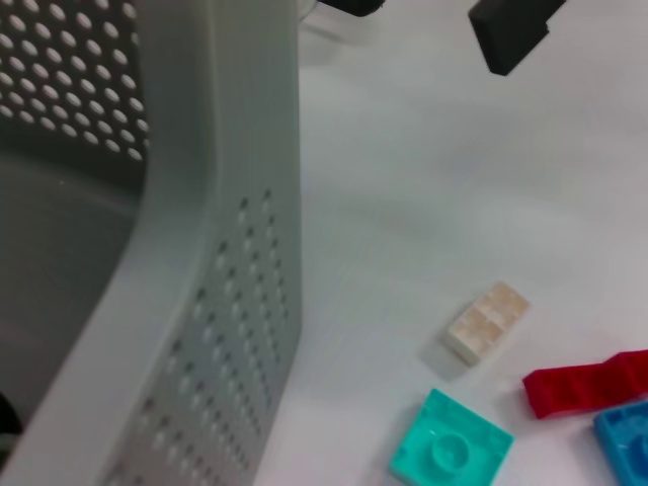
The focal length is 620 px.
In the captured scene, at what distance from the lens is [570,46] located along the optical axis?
0.323 metres

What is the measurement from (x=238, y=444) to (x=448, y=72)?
0.222 m

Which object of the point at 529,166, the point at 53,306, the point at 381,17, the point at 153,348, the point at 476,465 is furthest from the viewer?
the point at 381,17

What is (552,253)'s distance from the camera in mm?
261

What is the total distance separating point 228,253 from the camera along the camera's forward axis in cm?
11.4

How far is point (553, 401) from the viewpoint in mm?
220

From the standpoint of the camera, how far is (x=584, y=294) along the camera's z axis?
0.251m

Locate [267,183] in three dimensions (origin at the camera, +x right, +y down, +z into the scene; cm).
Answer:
(-1.0, -1.3, 12.6)

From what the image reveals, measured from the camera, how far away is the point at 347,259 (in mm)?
261

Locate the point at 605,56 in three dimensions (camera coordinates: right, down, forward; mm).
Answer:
(147, -98, 318)

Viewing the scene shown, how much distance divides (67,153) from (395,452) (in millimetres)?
176

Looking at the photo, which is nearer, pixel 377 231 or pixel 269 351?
pixel 269 351

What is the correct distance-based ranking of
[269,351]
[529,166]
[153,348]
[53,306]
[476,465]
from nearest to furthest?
[153,348], [269,351], [476,465], [53,306], [529,166]

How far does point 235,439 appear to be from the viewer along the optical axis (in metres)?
0.164

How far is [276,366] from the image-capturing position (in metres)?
0.194

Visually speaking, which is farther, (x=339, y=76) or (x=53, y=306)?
(x=339, y=76)

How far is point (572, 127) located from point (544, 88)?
2.7cm

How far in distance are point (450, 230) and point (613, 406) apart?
9.2 centimetres

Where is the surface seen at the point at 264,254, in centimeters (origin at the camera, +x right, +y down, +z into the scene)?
(-1.2, 0.2, 14.0)

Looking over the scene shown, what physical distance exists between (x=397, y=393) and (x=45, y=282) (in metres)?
0.146

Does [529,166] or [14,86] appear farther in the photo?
[529,166]

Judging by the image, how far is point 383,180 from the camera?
11.08 inches

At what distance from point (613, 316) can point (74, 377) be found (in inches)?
8.87
